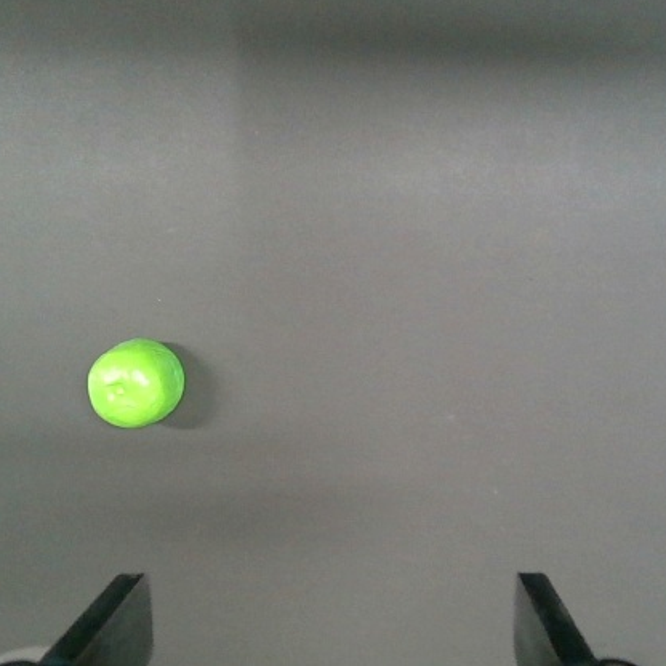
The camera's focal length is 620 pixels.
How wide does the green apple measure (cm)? Around 8.0 cm.
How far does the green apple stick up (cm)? Around 6.7 cm.
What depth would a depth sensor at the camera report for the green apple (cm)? Around 51.6 cm.
